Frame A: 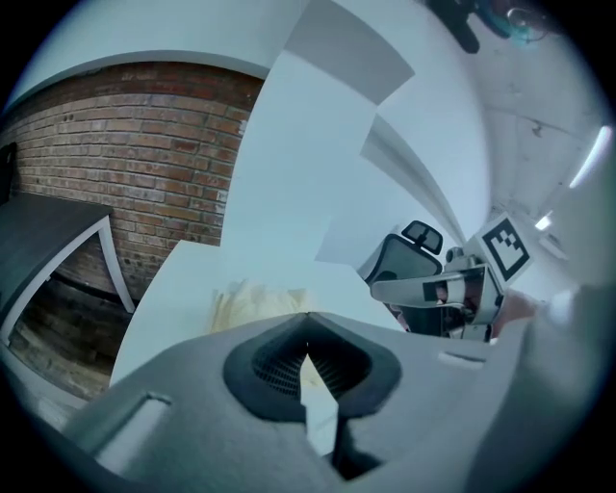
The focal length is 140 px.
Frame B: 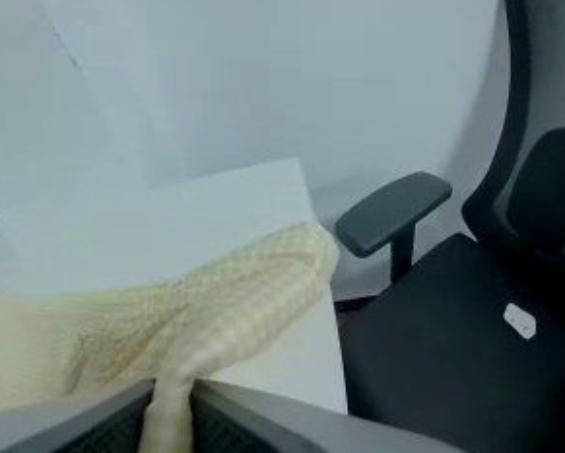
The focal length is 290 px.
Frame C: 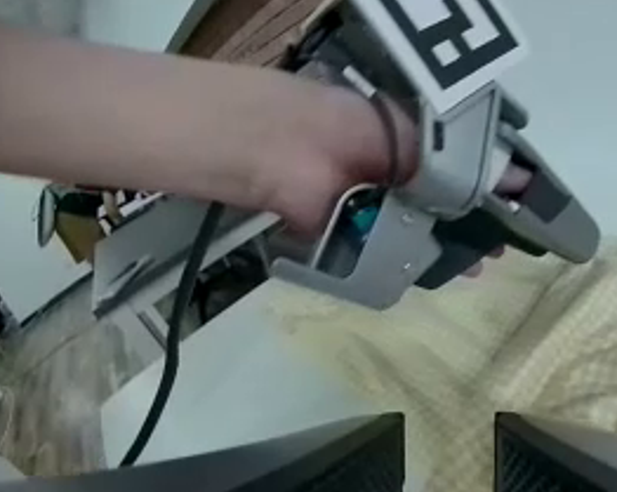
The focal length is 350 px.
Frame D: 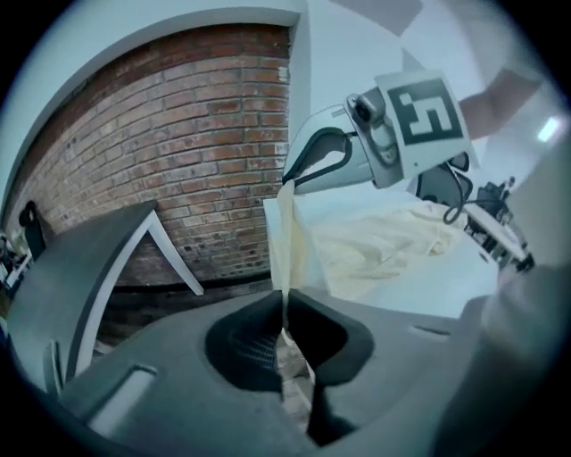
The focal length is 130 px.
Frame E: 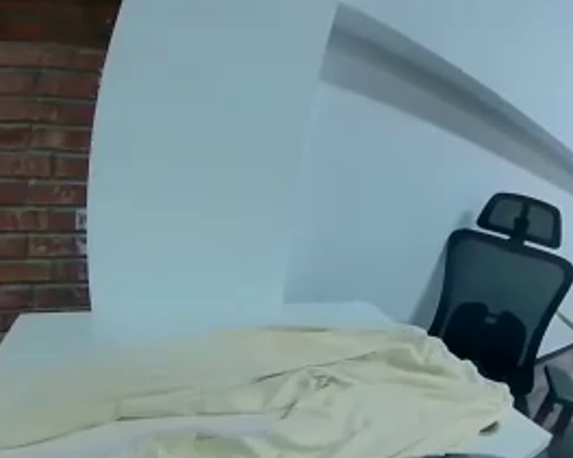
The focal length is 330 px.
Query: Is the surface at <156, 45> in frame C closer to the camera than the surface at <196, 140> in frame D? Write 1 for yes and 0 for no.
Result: 0
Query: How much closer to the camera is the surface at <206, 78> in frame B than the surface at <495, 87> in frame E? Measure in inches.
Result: 16.8
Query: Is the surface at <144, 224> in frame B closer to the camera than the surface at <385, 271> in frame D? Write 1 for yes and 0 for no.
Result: 0
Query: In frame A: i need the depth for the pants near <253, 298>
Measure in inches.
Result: 14.1
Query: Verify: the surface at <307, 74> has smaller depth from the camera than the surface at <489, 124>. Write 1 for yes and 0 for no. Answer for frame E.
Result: 1
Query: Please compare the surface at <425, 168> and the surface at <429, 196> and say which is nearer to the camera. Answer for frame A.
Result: surface at <425, 168>
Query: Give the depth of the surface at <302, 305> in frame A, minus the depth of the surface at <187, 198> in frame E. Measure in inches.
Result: -12.5
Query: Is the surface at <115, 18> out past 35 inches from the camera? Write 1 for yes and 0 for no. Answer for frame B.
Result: 0
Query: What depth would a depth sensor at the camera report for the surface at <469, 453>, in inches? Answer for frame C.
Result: 6.2
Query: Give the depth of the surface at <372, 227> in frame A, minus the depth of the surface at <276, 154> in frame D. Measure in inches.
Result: 17.9
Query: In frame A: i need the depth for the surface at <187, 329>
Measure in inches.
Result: 8.5
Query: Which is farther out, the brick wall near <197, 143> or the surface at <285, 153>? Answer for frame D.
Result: surface at <285, 153>
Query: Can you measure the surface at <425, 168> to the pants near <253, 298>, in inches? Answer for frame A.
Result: 45.6
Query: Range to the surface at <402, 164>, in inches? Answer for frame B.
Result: 26.8
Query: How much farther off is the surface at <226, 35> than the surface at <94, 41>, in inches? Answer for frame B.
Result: 5.2
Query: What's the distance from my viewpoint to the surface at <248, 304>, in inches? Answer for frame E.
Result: 31.2
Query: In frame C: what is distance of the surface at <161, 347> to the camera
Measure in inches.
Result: 35.7
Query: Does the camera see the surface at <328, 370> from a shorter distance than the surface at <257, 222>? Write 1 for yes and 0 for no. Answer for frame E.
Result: 1
